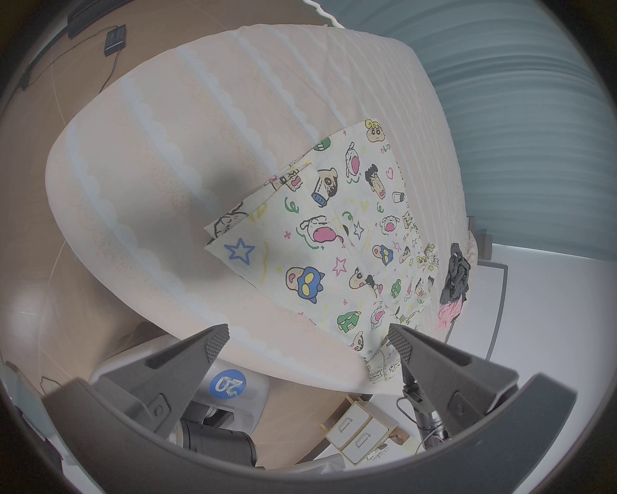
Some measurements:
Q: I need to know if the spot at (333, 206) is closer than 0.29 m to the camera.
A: Yes
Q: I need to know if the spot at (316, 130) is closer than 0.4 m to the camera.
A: Yes
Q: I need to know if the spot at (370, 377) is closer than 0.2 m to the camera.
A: No
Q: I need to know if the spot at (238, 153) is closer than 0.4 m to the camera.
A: Yes
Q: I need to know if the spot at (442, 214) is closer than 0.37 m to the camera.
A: No
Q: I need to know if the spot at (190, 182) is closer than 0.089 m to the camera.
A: No
